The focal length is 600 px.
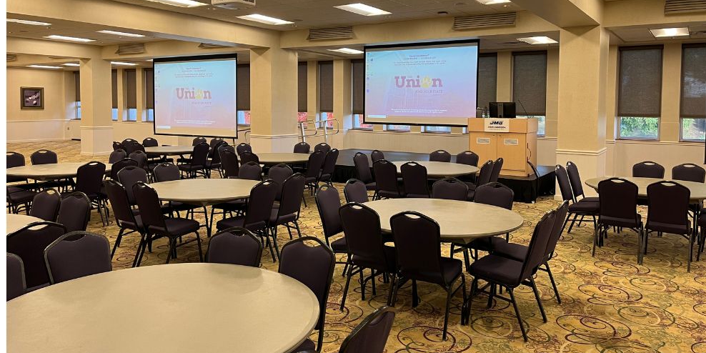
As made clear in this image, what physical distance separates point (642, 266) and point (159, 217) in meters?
4.85

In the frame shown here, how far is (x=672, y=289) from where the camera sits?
542 cm

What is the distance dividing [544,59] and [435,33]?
13.8 feet

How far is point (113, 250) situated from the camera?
6.17 m

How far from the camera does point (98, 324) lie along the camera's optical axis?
2.48 m

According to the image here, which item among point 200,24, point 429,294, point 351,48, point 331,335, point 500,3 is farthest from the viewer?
point 351,48

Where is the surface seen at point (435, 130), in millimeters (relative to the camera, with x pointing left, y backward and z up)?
(-2285, -16631, 1276)

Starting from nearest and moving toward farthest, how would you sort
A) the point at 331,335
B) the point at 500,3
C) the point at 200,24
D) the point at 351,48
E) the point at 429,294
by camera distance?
1. the point at 331,335
2. the point at 429,294
3. the point at 500,3
4. the point at 200,24
5. the point at 351,48

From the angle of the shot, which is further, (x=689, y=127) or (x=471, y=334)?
(x=689, y=127)

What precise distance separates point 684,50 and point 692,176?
633cm

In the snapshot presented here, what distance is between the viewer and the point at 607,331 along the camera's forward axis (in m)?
4.39

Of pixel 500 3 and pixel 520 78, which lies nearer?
pixel 500 3

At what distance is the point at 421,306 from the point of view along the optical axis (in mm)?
4915

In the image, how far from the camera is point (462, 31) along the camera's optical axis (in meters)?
11.2

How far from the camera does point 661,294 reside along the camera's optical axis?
5.27 metres

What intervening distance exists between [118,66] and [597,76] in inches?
691

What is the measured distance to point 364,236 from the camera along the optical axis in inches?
176

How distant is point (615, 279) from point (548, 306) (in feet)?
3.97

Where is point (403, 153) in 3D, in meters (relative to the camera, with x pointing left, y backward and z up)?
(-1.24, -14.82, 0.56)

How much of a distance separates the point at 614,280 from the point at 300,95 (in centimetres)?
1428

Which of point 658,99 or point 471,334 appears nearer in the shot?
point 471,334

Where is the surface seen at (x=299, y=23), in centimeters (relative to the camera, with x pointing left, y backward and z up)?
(109, -1229, 312)

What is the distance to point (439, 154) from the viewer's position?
1006cm
